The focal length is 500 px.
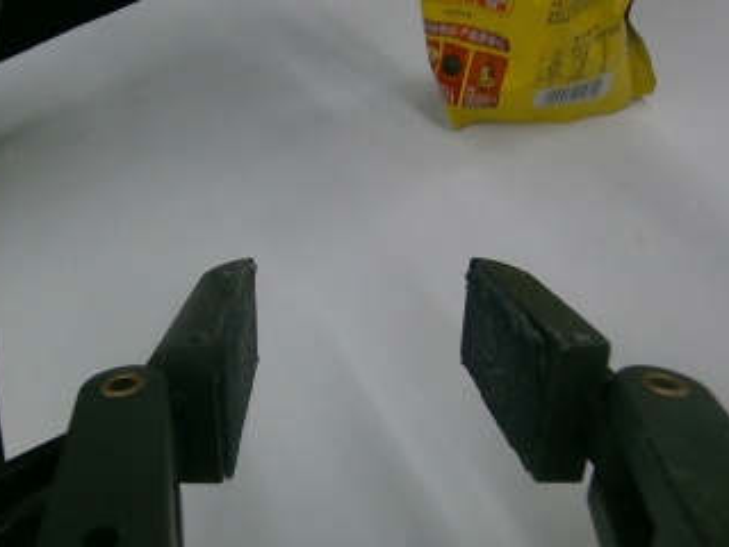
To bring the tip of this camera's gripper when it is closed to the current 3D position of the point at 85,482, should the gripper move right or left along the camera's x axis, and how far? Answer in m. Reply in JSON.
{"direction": "left", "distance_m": 0.029}

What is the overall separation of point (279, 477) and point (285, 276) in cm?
8.4

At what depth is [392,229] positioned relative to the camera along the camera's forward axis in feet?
0.734

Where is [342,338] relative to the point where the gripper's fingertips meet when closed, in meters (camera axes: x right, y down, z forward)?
(-0.008, 0.019, 0.083)

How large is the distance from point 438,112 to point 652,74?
9.8cm

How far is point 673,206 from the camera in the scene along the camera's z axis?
0.213 metres

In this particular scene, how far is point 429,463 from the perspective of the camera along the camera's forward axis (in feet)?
0.545

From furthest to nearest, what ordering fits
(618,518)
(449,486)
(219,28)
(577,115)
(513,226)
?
(219,28), (577,115), (513,226), (449,486), (618,518)

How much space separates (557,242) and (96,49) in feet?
1.123

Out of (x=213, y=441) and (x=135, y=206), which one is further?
(x=135, y=206)

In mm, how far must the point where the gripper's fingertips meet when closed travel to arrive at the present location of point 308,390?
84

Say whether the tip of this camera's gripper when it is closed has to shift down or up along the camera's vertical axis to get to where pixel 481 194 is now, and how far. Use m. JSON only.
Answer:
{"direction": "up", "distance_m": 0.042}

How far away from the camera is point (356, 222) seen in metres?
0.228

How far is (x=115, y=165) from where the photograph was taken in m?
0.273

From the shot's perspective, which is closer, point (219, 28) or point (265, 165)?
point (265, 165)

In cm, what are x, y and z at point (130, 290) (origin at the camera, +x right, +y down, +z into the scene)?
(-10.8, 0.8, 22.1)

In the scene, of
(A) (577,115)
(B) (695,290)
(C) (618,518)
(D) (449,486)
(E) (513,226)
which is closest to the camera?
(C) (618,518)

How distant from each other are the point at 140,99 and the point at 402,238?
0.204m

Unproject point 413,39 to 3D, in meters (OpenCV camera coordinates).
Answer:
(0.029, -0.142, 0.303)

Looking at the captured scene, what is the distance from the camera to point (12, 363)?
20.7 centimetres

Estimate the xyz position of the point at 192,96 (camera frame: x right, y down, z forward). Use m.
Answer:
(-0.107, -0.110, 0.298)

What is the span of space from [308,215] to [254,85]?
0.378 ft

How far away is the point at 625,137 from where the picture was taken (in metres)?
0.238

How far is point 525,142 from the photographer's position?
24.4 cm

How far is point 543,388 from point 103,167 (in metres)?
0.276

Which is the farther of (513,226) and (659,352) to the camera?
(513,226)

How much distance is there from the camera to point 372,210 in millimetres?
231
